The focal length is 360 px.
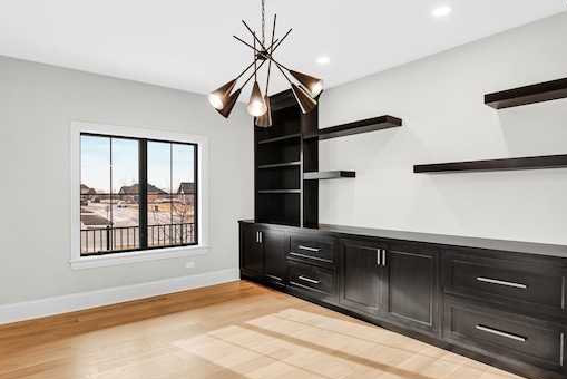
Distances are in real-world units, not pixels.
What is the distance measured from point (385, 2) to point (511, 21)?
1.15 meters

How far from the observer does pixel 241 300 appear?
4.33 metres

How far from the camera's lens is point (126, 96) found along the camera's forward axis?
4291 mm

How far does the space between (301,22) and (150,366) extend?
2940 millimetres

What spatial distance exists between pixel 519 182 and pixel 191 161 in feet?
12.3

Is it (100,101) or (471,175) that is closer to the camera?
(471,175)

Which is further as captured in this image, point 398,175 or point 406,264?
point 398,175

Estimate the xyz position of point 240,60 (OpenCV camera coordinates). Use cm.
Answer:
(-46, -134, 378)

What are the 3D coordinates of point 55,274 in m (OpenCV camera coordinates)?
(-2.48, 0.92, 3.77)

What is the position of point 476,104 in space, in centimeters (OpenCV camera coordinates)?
(175, -78, 348)

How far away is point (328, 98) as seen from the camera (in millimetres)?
4851

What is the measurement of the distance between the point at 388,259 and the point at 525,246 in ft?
3.44

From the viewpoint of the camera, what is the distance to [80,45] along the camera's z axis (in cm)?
329

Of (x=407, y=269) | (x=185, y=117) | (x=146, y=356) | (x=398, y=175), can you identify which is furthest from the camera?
(x=185, y=117)

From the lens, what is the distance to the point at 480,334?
9.42 feet

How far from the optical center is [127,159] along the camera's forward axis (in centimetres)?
442

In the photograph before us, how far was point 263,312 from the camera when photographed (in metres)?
3.90

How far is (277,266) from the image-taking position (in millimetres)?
4714

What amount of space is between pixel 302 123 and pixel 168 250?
7.89 feet

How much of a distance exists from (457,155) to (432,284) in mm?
1281

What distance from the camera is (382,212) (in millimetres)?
4216

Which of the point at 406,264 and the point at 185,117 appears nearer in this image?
the point at 406,264

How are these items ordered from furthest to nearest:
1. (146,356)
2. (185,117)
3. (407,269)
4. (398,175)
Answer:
(185,117)
(398,175)
(407,269)
(146,356)
